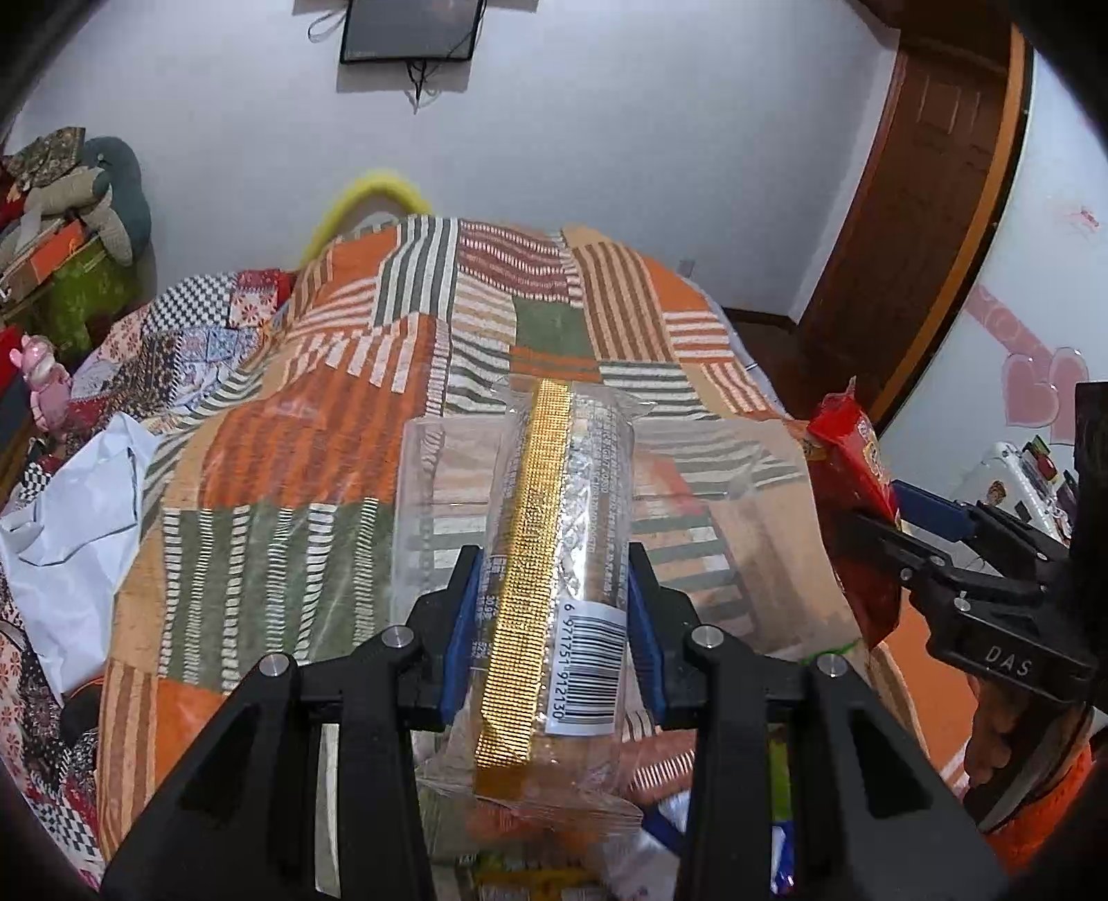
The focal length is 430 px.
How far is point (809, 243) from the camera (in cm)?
176.2
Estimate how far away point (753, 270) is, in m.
1.831
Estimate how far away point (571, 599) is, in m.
0.097
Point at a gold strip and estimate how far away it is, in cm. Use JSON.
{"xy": [513, 683], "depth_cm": 8.5}
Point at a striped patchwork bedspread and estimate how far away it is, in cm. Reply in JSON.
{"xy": [282, 411], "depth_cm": 28.6}
